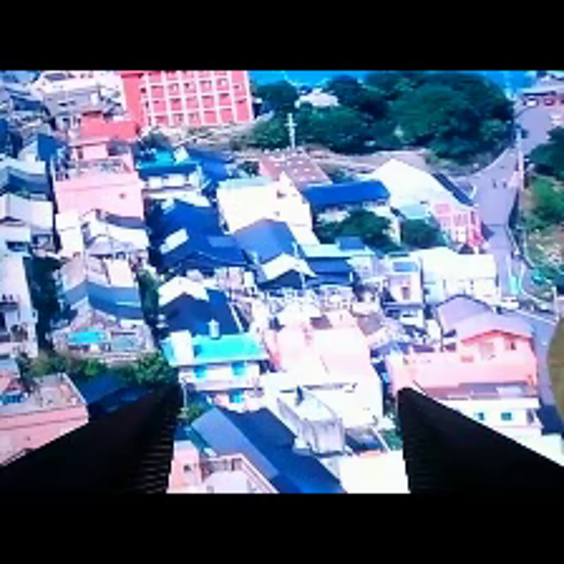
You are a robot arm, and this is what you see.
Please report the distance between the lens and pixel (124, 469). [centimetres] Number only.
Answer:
12.9
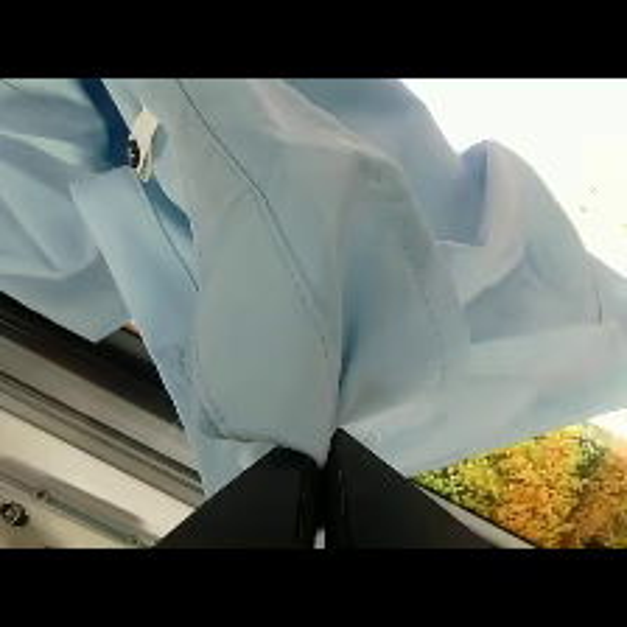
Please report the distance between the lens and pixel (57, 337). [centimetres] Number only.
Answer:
39.0
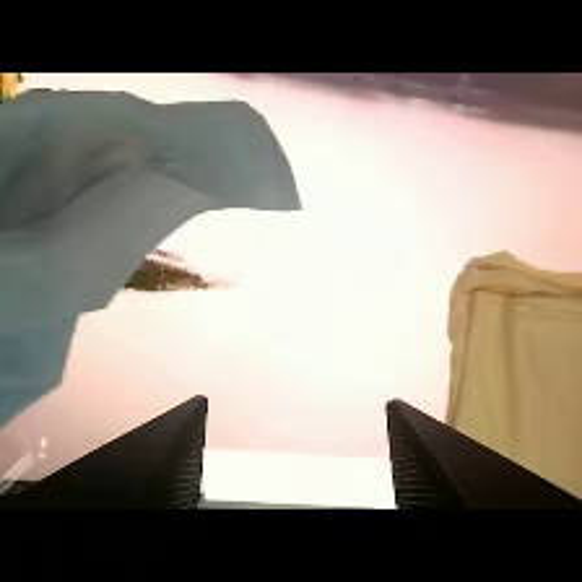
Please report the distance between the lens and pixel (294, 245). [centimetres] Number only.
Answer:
53.4
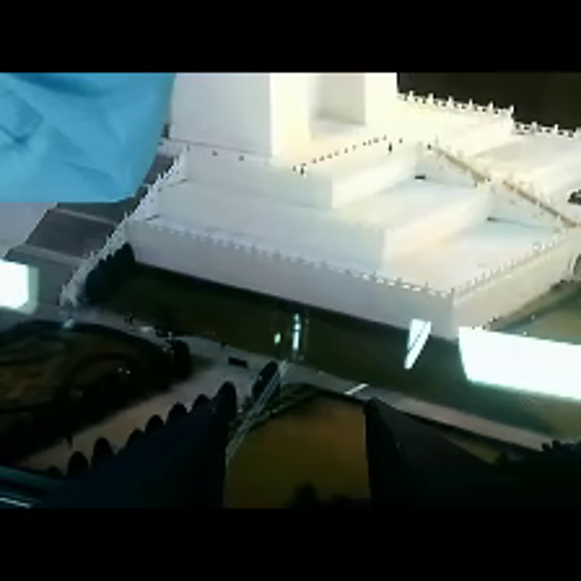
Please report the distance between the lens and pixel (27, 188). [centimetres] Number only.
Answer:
32.6
